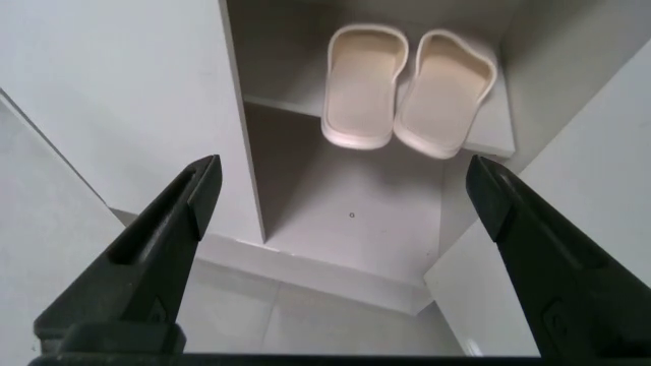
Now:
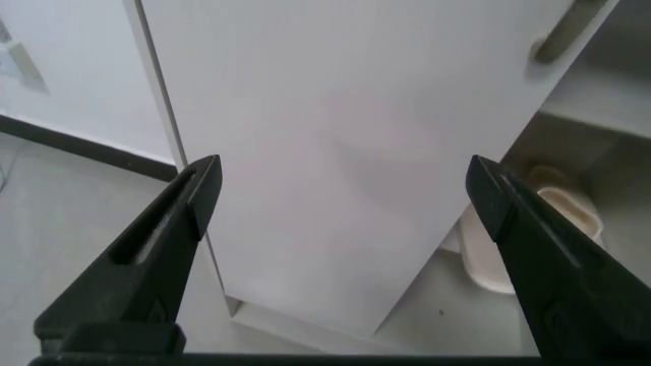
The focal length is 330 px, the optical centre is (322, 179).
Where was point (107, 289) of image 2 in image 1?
on the gripper
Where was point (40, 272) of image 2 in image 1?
out of view
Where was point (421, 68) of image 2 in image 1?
out of view
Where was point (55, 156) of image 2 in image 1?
out of view
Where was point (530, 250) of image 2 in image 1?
on the gripper
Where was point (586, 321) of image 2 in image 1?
on the gripper
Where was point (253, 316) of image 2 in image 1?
hidden
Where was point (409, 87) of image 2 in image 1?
out of view
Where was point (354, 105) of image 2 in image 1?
out of view
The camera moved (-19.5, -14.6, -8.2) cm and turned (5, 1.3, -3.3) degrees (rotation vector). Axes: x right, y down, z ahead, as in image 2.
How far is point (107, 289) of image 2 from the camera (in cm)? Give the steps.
Match in image 1: it moves with the camera, so can't triangulate
Estimated depth: about 6.9 cm
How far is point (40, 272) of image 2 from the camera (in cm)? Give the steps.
Match in image 1: out of view, so can't triangulate
Estimated depth: about 74.1 cm
